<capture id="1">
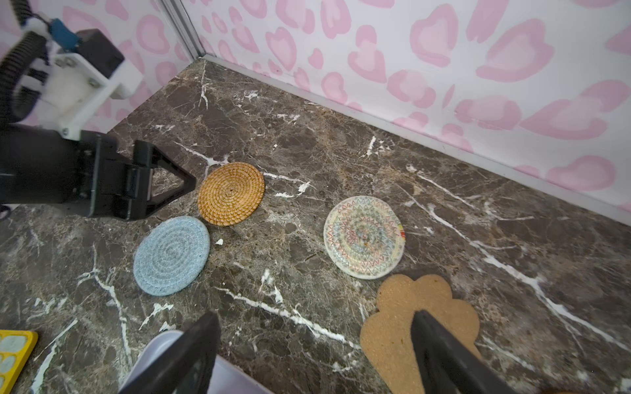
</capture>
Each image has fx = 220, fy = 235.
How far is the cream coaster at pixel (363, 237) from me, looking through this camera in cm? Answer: 29.1 cm
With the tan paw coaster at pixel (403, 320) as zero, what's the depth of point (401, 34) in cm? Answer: 5.0 cm
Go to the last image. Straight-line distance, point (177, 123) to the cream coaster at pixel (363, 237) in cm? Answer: 41.2 cm
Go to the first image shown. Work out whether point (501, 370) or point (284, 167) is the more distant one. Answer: point (284, 167)
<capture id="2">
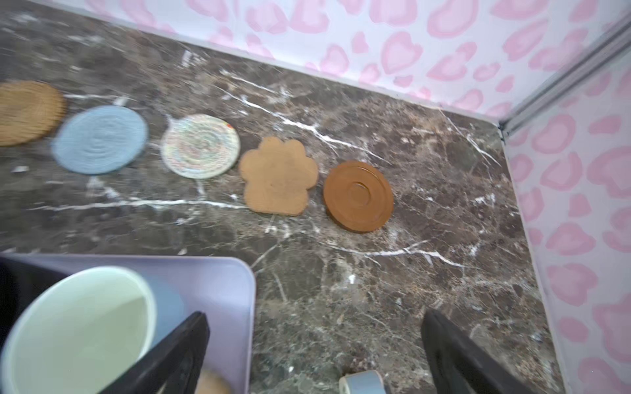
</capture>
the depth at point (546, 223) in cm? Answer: 41.0 cm
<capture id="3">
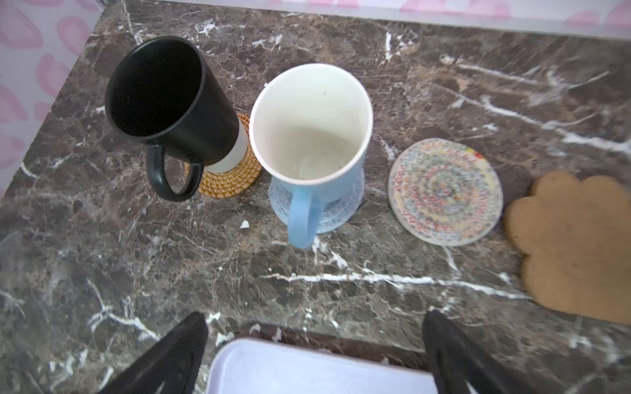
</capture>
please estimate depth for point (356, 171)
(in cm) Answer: 15.5 cm
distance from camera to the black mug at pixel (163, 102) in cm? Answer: 22.2 cm
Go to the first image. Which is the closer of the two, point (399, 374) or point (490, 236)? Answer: point (399, 374)
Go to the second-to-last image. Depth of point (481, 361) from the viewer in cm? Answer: 6.4 cm
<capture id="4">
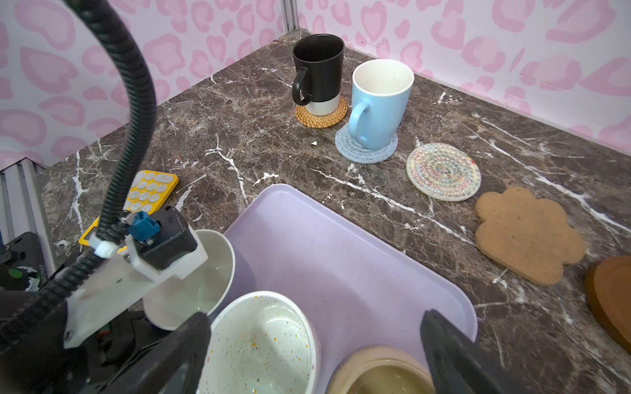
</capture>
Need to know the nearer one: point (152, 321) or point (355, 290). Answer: point (152, 321)
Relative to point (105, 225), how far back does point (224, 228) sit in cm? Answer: 20.4 cm
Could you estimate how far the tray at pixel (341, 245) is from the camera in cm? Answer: 29.8 cm
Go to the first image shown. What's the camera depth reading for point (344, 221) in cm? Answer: 30.4 cm
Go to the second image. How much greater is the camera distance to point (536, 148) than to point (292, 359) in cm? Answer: 20.2 cm
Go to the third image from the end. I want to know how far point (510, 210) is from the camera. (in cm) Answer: 38.3 cm
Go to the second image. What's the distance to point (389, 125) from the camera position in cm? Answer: 41.4 cm
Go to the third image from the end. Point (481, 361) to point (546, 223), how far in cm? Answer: 51.6 cm
